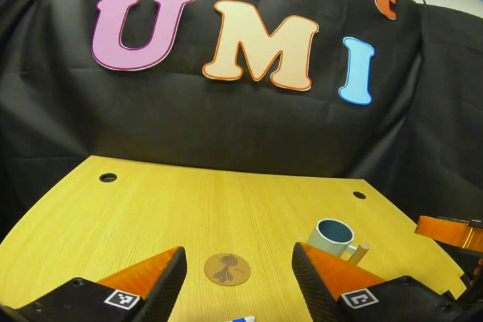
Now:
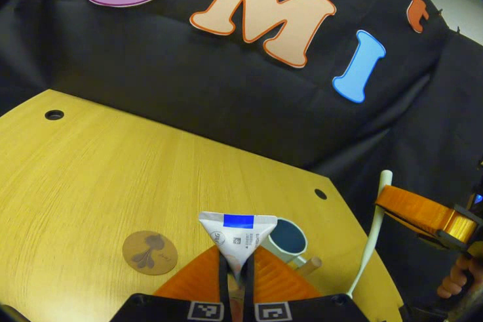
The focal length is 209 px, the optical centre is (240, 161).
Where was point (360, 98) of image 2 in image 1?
[367, 100]
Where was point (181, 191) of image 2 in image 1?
[240, 218]
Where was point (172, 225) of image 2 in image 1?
[239, 245]
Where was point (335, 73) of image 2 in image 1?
[339, 84]
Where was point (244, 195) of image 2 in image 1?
[291, 210]
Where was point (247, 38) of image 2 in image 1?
[255, 76]
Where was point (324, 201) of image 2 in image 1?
[364, 200]
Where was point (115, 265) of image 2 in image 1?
[200, 284]
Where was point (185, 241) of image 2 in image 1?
[253, 255]
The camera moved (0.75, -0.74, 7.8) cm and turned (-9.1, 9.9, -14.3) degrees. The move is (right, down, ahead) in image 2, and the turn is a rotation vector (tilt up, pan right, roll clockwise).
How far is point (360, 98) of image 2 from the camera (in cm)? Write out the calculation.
In image 1: (367, 100)
Lens distortion: too large to triangulate
Estimated depth ≈ 59.4 cm
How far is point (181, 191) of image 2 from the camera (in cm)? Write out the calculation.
In image 1: (240, 218)
Lens distortion: too large to triangulate
Estimated depth ≈ 40.3 cm
